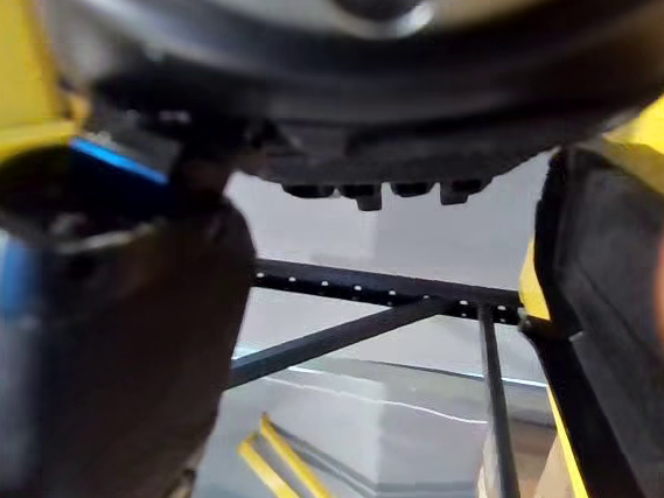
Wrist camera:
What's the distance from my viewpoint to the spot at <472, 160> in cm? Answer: 6.9 centimeters
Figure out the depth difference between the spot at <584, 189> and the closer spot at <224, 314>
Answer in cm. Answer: 14.6 centimeters
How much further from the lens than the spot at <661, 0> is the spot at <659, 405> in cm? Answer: 9.3 centimeters
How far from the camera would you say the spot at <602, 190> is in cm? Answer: 18.5 centimeters
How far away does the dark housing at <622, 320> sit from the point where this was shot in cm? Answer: 16.5 centimeters
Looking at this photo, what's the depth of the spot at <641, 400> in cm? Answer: 14.6 centimeters
